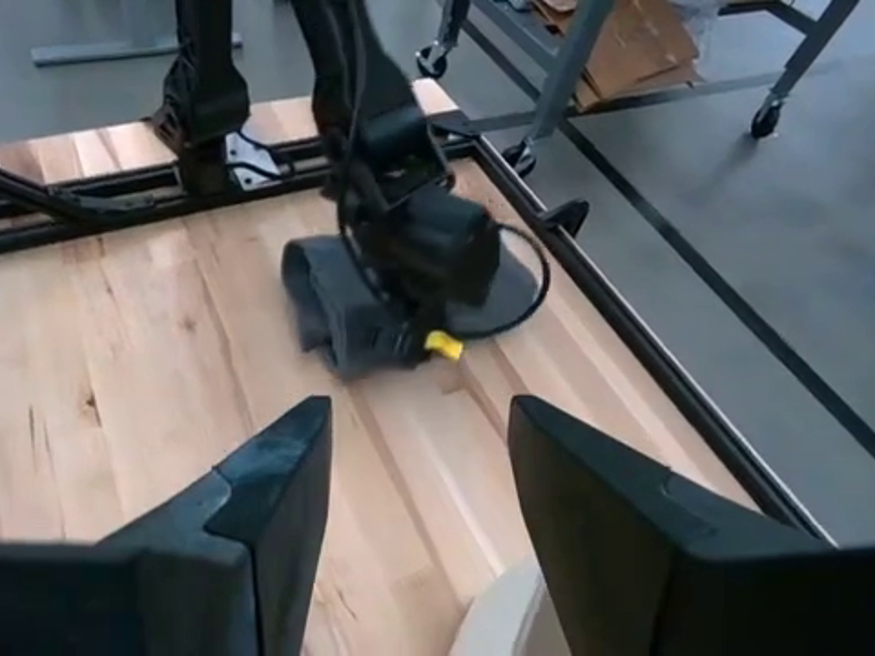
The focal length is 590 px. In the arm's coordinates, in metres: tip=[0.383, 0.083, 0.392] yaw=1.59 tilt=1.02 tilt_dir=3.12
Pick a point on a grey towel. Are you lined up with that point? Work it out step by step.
Grey towel: pixel (356, 310)
Where the gripper would land if lowered vertically: below the image
Offset right in the image ≈ -0.002 m
Offset up in the image ≈ 0.282 m
Image right, in the arm's axes = (cos(yaw), sin(yaw)) = (cos(1.59), sin(1.59)) = (-0.019, 1.000)
Image up, in the arm's axes = (-sin(yaw), cos(yaw)) = (-1.000, -0.019)
Move = offset right × image right + offset up × image up = -0.002 × (-0.019, 1.000) + 0.282 × (-1.000, -0.019) = (-0.282, -0.007) m
Goal = tip + move = (0.383, 0.083) + (-0.282, -0.007) = (0.101, 0.076) m
Distance to move = √((-0.282)² + (-0.007)²) = 0.282 m
Lined up (within 0.02 m)? 0.282 ≥ 0.02, so no
